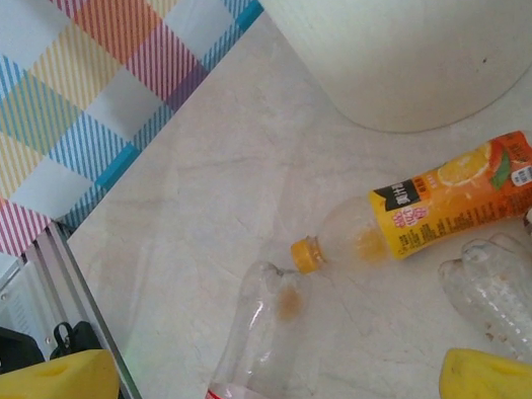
With only rightward moves allowed in the camera's view, which of the capless red-labelled bottle located at (251,372) or the orange-labelled bottle located at (439,205) should be moved to close the gap between them?
the capless red-labelled bottle
If a divider is placed between the orange-labelled bottle located at (439,205) and the capless red-labelled bottle located at (251,372), on which side of it in the image does the capless red-labelled bottle located at (251,372) end up, left or right?
left
